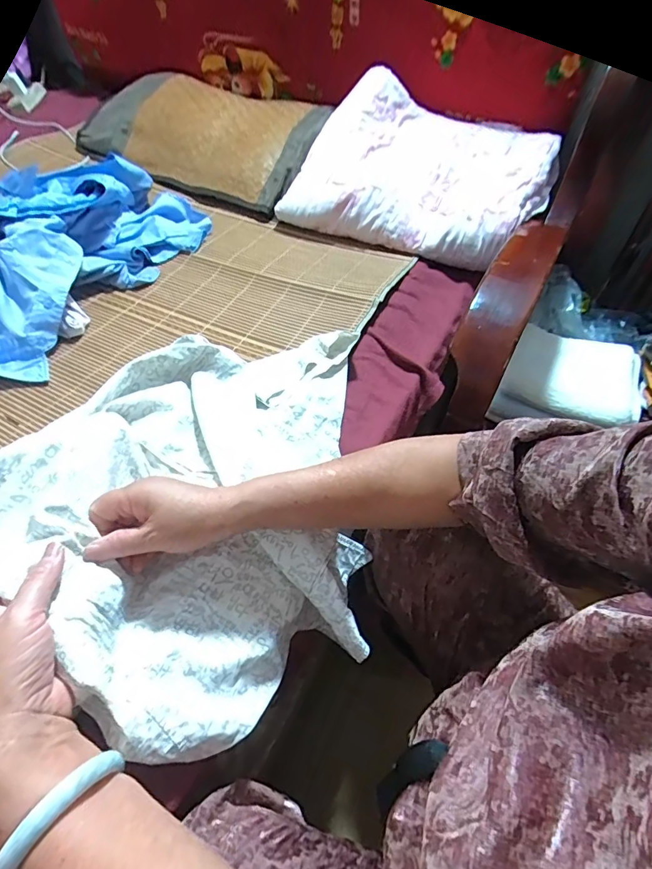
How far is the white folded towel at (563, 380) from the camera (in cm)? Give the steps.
Opposite edges: (492, 399), (642, 406)
Physical span ~ 23.6 cm
Apparent span = sqrt((642 - 492)**2 + (406 - 399)**2) = 150 px
Focal length ~ 440 px
Depth = focal length * physical span / apparent span = 440 * 23.6 / 150 = 69.2 cm
